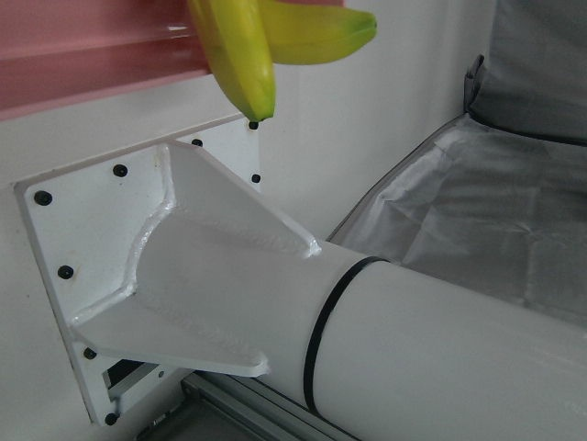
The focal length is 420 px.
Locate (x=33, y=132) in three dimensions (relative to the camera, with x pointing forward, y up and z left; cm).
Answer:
(28.9, 6.0, 17.9)

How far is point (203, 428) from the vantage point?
474 mm

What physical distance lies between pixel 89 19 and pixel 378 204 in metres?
0.602

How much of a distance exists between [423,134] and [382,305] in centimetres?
79.9

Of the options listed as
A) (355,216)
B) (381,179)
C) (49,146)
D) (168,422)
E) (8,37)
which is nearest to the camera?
(8,37)

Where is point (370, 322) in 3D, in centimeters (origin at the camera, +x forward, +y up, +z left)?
(26.3, -6.4, -4.7)

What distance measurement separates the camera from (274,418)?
46.2cm

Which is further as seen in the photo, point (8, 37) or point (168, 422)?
point (168, 422)

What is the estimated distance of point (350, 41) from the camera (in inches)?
10.47

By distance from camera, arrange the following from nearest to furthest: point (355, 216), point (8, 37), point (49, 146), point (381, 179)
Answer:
point (8, 37) → point (49, 146) → point (355, 216) → point (381, 179)

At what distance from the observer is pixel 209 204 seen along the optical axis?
0.356 metres

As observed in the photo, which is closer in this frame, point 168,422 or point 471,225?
point 168,422

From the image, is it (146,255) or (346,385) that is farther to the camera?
(146,255)

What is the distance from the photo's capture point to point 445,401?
231mm

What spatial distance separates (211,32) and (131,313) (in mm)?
230

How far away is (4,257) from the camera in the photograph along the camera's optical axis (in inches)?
11.55

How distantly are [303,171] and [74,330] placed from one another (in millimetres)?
355

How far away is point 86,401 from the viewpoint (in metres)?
0.382

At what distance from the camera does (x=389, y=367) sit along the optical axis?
24.9 cm

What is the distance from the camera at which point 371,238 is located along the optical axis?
2.460ft

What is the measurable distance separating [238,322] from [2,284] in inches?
6.61

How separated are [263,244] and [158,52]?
15.7 centimetres

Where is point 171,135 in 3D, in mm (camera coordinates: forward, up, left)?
(384, 77, 111)
